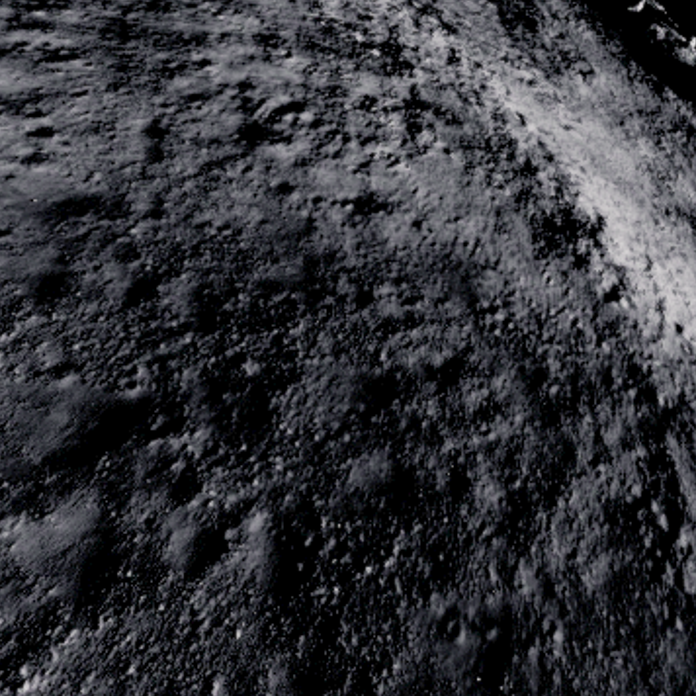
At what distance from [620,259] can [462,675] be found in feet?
58.0

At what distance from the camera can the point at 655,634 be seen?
10.0 m

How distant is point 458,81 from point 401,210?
14.1 meters

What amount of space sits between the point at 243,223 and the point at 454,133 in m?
11.5

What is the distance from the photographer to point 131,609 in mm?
7409

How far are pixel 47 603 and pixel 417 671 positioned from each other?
4.24 m

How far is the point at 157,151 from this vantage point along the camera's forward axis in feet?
40.7

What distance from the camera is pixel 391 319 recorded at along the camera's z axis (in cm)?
1234

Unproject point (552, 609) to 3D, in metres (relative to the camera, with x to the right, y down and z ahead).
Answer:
(3.13, 3.89, 9.52)

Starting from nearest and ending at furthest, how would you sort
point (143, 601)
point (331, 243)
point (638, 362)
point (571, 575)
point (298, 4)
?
point (143, 601) < point (571, 575) < point (331, 243) < point (638, 362) < point (298, 4)

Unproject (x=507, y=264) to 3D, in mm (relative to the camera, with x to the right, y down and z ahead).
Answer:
(4319, -2263, 16191)

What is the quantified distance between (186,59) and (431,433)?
419 inches

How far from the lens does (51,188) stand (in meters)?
10.7

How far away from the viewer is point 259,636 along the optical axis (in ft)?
25.3

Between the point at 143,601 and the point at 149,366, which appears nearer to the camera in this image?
the point at 143,601

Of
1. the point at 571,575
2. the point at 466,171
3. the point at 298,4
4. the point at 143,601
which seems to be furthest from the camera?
the point at 298,4

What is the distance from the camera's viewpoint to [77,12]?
14.0 meters

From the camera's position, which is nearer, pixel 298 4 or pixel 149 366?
pixel 149 366

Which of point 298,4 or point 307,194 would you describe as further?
point 298,4

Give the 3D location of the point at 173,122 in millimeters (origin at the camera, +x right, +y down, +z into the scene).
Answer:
(-3535, -4734, 13196)

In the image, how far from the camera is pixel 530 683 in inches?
338

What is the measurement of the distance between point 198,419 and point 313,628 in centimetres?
312

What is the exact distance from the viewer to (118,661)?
23.2 ft
